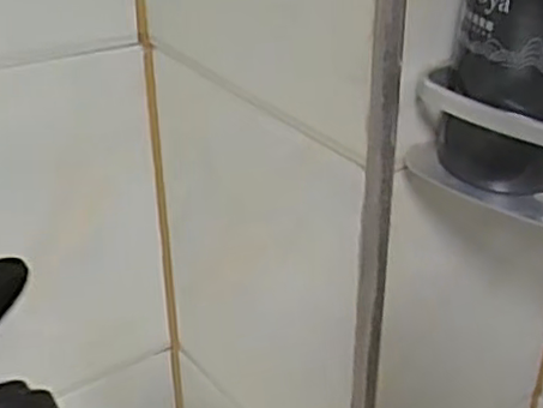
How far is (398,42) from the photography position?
0.379 meters

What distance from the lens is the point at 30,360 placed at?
60.2cm

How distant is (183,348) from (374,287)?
32.4 centimetres

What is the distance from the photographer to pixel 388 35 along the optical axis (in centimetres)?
38.0

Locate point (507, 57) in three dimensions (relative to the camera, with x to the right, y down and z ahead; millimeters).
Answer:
(111, -68, 340)

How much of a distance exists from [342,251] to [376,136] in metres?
0.089

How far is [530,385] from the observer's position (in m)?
0.663

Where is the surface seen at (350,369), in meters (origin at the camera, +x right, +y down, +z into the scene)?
(0.055, 0.110, 0.502)

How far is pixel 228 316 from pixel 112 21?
0.245m

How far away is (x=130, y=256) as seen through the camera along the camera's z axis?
0.648 metres

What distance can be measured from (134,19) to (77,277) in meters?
0.201

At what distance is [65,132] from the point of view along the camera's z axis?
589mm

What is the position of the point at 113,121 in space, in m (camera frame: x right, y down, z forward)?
(-0.114, -0.061, 0.604)

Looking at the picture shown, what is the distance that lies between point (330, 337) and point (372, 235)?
0.324ft

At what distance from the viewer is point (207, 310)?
66.3cm

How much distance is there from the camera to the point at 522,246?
0.534 meters

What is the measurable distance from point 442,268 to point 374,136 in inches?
5.39

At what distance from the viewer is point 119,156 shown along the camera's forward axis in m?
0.617
